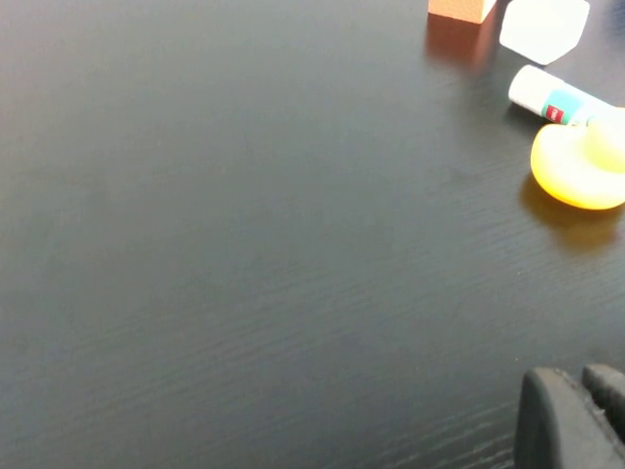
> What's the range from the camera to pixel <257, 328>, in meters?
0.269 m
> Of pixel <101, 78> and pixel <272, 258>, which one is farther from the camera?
pixel <101, 78>
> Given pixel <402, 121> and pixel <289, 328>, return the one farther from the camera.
pixel <402, 121>
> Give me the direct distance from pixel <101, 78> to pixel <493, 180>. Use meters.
0.241 m
